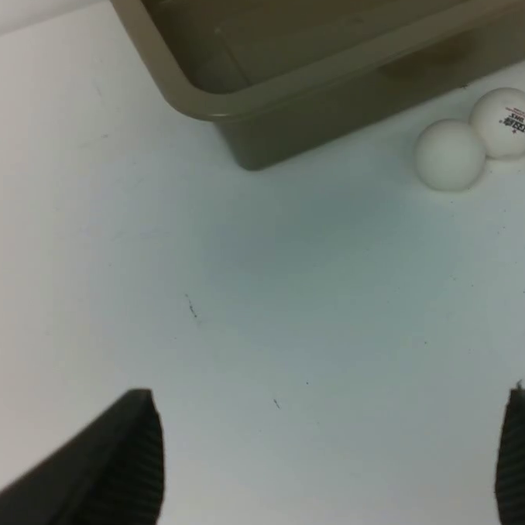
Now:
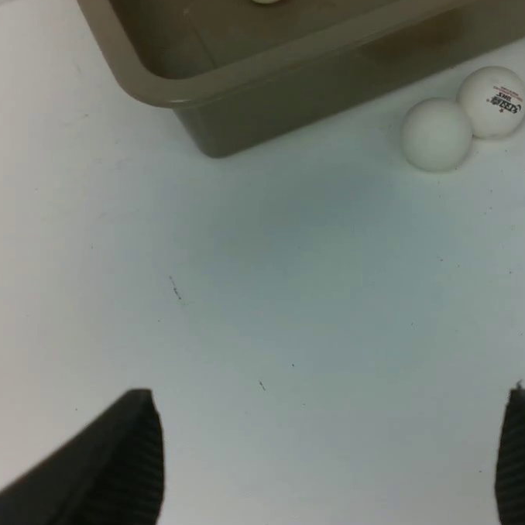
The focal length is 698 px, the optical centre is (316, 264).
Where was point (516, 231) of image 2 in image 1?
out of view
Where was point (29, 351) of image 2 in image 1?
[48, 367]
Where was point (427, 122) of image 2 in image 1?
[441, 143]
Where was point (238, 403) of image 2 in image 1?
[252, 420]
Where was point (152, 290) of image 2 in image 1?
[168, 307]
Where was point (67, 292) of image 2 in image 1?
[85, 309]
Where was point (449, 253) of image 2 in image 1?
[462, 272]
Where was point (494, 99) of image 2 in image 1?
[507, 120]
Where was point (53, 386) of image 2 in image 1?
[70, 401]
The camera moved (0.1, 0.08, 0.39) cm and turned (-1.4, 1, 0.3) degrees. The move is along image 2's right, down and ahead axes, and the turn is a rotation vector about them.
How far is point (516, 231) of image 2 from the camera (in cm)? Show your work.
In image 1: out of view, so can't triangulate
Estimated depth: about 38.8 cm
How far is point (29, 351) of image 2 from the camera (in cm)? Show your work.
In image 1: (48, 367)
Lens distortion: small
Without the rotation = (48, 367) rotated by (1.4, -1, -0.3) degrees = (35, 352)
Disparity in x = 35 - 29 = 6 px, too small to triangulate
Estimated depth: about 35.8 cm
